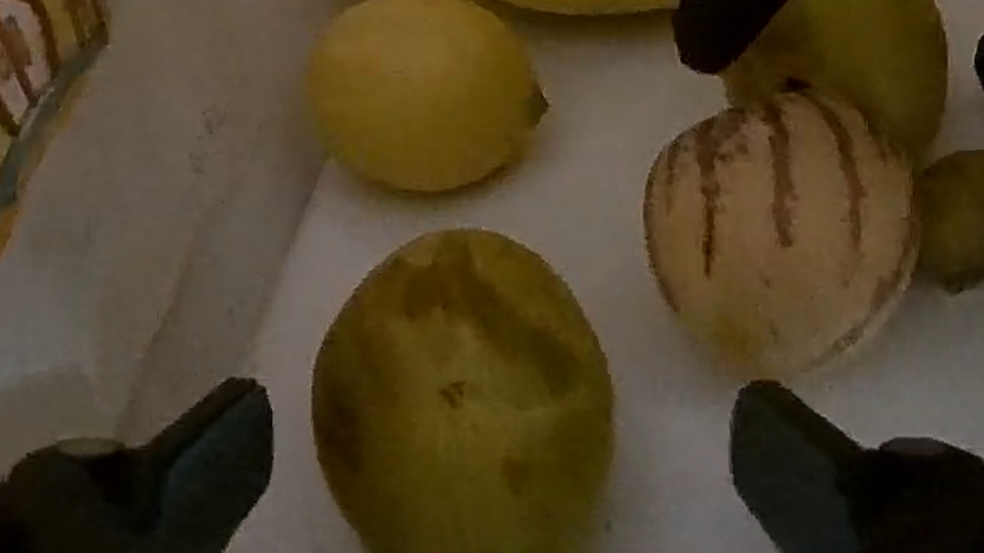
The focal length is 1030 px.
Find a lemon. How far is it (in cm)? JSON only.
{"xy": [423, 91], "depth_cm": 25.2}
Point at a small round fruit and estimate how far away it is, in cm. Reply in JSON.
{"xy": [973, 214], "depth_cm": 18.3}
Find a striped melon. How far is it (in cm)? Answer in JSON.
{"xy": [774, 230], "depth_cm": 16.6}
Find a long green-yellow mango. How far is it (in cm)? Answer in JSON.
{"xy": [465, 420], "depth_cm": 14.7}
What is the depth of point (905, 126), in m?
0.200
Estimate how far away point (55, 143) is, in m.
0.175
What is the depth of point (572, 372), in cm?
15.7
